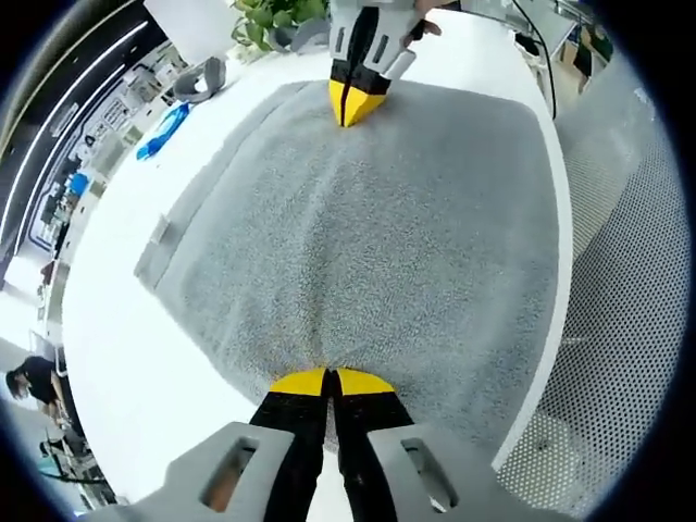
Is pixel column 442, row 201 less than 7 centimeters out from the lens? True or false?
false
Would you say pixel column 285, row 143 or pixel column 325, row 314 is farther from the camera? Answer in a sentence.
In terms of distance to the camera, between pixel column 285, row 143 and pixel column 325, row 314 the larger belongs to pixel column 285, row 143.
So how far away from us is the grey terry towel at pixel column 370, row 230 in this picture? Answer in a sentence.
From the viewpoint of this photo, the grey terry towel at pixel column 370, row 230 is 14.7 centimeters away.
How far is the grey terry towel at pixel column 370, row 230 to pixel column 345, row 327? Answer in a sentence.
Measured in 3D, the distance from the grey terry towel at pixel column 370, row 230 to pixel column 345, row 327 is 6.4 centimeters.
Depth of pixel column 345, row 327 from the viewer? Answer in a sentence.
Measured from the camera, pixel column 345, row 327 is 12.7 centimeters away.
